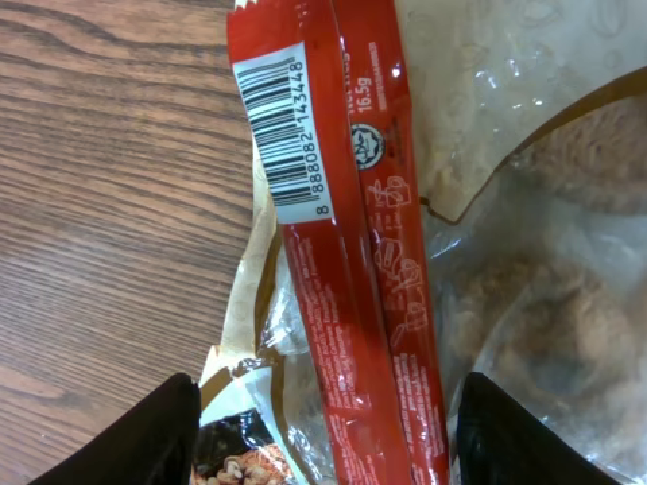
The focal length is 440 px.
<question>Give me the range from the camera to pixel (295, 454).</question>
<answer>Around 4.9 in</answer>
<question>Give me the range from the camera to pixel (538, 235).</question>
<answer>Around 3.4 in</answer>
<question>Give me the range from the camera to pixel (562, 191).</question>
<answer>Around 3.2 in</answer>
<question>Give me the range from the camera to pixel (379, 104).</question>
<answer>Around 3.1 in</answer>
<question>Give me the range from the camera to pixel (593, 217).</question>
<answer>Around 3.2 in</answer>
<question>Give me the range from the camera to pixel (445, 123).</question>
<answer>Around 3.3 in</answer>
